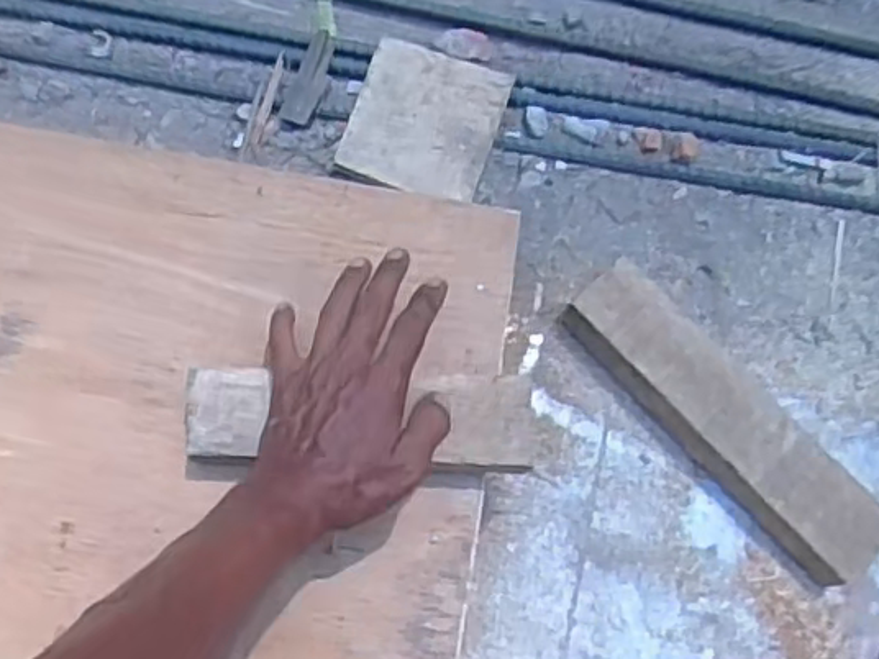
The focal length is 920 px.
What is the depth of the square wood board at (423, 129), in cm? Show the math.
Edge pixels: (355, 102), (492, 148)
Actual size: about 10.7 cm
Size in the image = sqrt((492 - 355)^2 + (148 - 102)^2) = 145 px
Depth = focal length * actual size / size in the image = 920 * 10.7 / 145 = 67.9 cm
